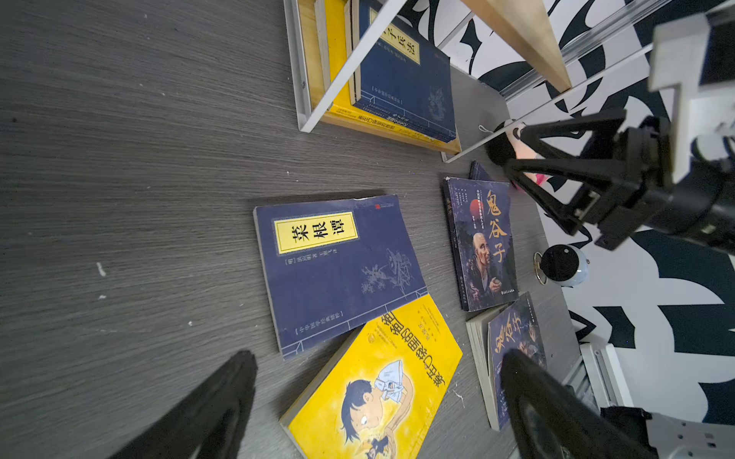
Query: Estimate the distance from the camera to the spot at (x=272, y=167). I need it in centimeters. Tell me briefly.
Result: The camera is 27.6 cm from the spot at (x=272, y=167).
Query: Let me check the distance from the spot at (x=453, y=184) to the spot at (x=272, y=167). I need it in centimeters. Tell me briefly.
Result: About 29.7 cm, straight-line.
Query: distance the spot at (x=548, y=370) and the spot at (x=384, y=293)
I need it in centimeters. Tell me briefly.
Result: Roughly 47.5 cm in a straight line.
Query: Tell me the distance between the camera and the spot at (x=106, y=247). I need it in centimeters. Tell me briefly.
Result: About 18.3 cm from the camera.
Query: Looking at this photo, what's the depth of the spot at (x=384, y=293)? I need it in centimeters. Tell me briefly.
Result: 30.0 cm, roughly.
Query: which of the spot at (x=395, y=221) and the spot at (x=647, y=291) does the camera see from farther away
Tell me briefly.
Result: The spot at (x=647, y=291), it's more distant.
